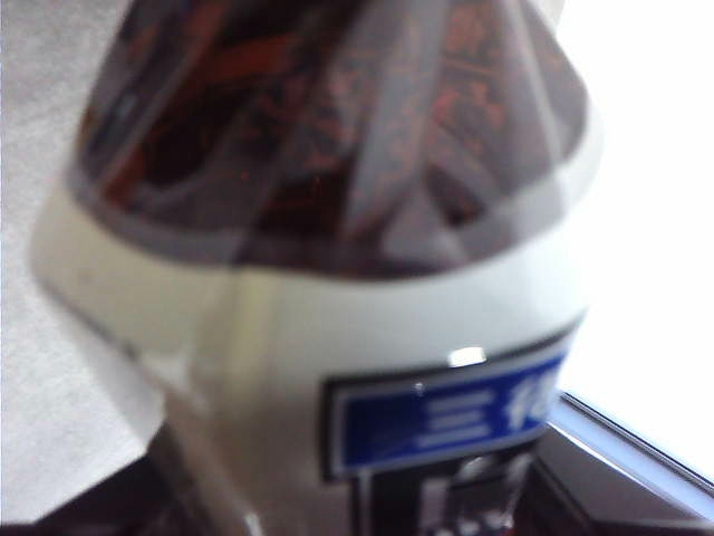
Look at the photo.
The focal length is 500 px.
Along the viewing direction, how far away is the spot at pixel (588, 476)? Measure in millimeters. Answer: 76 millimeters
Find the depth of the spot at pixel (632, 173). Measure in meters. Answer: 0.629 meters
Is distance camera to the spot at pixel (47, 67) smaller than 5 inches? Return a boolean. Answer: false
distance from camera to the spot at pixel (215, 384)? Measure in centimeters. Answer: 23.6 centimeters
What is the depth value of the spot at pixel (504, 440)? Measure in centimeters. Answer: 9.1 centimeters
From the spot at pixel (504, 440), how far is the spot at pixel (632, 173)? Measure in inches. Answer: 25.0 inches
